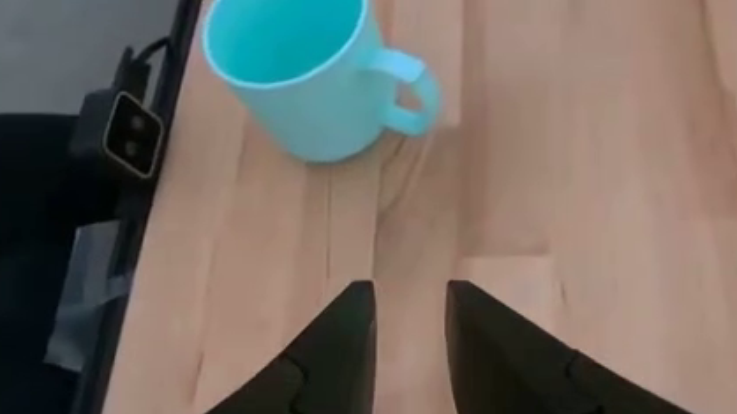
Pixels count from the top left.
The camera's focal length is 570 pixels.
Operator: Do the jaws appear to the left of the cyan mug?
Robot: No
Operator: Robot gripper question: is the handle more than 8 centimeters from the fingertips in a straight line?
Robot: Yes
